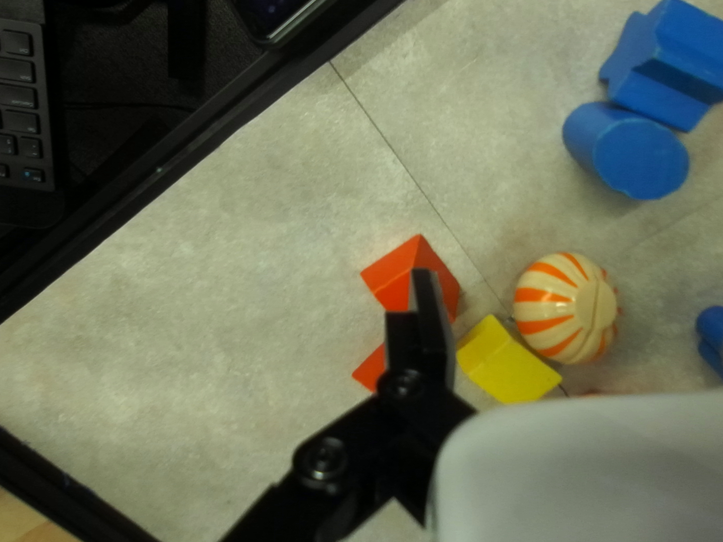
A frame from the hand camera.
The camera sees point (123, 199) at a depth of 11.0 inches.
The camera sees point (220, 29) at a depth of 37.9 inches.
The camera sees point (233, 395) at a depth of 13.1 inches.
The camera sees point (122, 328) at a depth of 12.3 inches.
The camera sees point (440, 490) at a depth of 2.9 inches.
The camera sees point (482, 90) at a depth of 9.9 inches.
